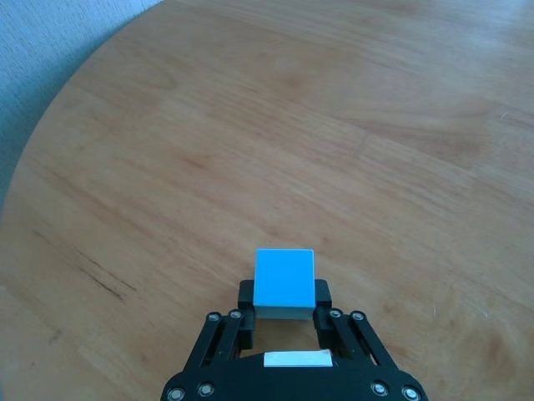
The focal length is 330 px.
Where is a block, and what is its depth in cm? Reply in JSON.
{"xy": [284, 279], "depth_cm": 16.5}
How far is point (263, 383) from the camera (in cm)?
9.9
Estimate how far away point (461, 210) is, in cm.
21.0
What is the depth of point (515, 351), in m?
0.168
